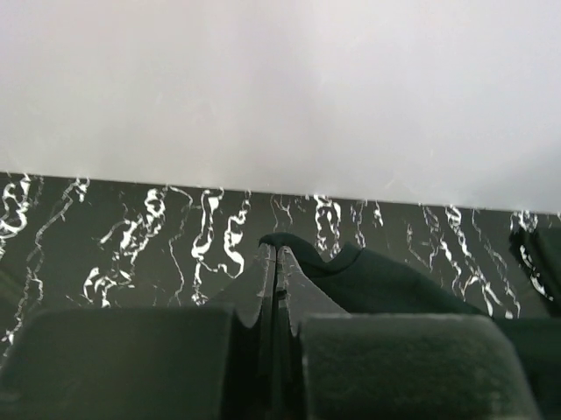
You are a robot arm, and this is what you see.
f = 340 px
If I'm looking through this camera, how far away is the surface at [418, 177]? 487 mm or so.
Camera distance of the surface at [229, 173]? Roughly 456 mm from the viewpoint.
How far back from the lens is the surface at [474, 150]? 447 mm or so.
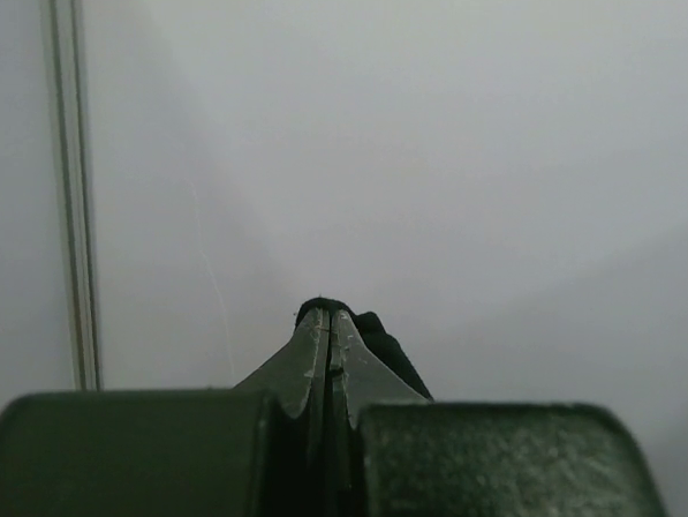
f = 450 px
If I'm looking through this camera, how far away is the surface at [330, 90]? 538 mm or so.
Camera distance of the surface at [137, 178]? Roughly 588 mm from the viewpoint.
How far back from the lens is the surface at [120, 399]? 34 mm or so.
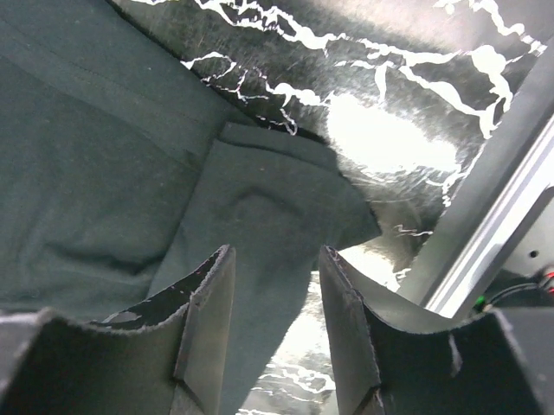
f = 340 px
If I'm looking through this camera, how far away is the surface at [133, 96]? 220 mm or so.
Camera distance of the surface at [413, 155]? Roughly 226 mm from the viewpoint.
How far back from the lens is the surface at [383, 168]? 230 mm or so.
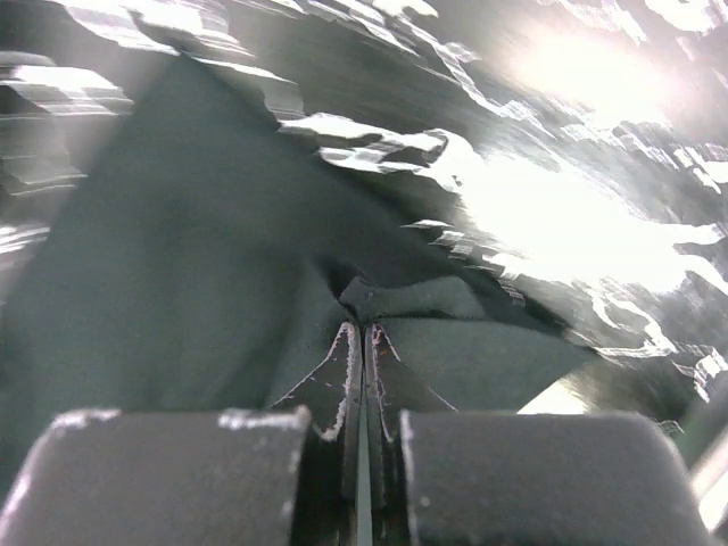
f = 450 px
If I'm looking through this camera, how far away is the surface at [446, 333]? 247 mm or so.
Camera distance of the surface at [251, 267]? Roughly 282 mm from the viewpoint.
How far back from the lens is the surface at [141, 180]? 273 mm or so.
